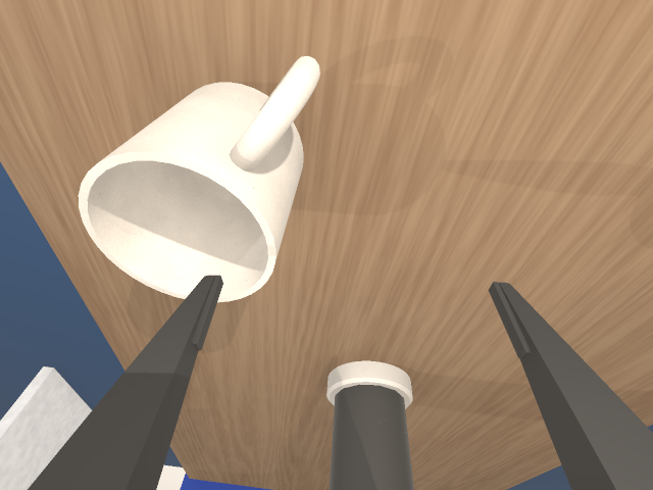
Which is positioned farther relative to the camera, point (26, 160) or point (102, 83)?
point (26, 160)

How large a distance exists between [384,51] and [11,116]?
0.205 m

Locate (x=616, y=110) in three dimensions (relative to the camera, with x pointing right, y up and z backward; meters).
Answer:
(0.138, 0.064, -0.150)

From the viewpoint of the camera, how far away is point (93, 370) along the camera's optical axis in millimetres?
2151

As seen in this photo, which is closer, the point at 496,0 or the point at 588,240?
the point at 496,0

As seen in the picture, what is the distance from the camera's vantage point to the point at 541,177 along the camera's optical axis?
0.575 feet

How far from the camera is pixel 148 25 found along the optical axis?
143 millimetres

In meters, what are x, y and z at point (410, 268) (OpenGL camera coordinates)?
(0.061, -0.017, -0.230)

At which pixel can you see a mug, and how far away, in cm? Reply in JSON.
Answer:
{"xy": [189, 209], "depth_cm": 17.6}

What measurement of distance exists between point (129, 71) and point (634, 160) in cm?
26.1

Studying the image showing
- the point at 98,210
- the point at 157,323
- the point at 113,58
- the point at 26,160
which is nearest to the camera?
the point at 98,210

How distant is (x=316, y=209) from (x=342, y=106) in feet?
0.214

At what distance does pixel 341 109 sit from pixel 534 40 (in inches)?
3.42

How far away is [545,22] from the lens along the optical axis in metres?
0.131

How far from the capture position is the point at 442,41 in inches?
5.43

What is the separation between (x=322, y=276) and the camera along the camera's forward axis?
24.2 centimetres

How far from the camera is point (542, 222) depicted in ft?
0.638

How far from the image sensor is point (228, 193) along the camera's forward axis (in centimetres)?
19.4
